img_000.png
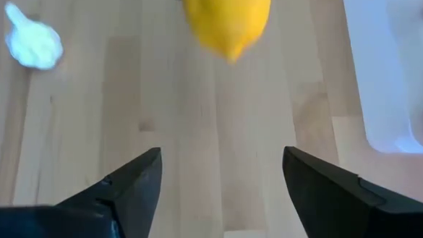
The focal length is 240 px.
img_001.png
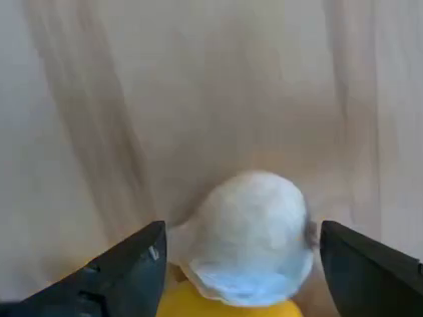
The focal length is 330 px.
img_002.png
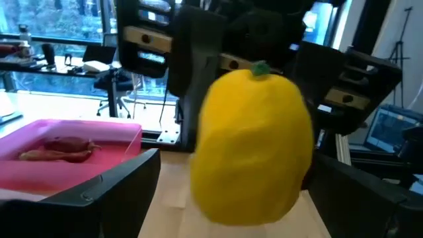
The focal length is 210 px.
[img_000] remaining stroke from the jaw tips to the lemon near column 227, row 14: 1.4 inches
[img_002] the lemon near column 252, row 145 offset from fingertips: 0.1 inches right, 0.9 inches up, 1.3 inches back
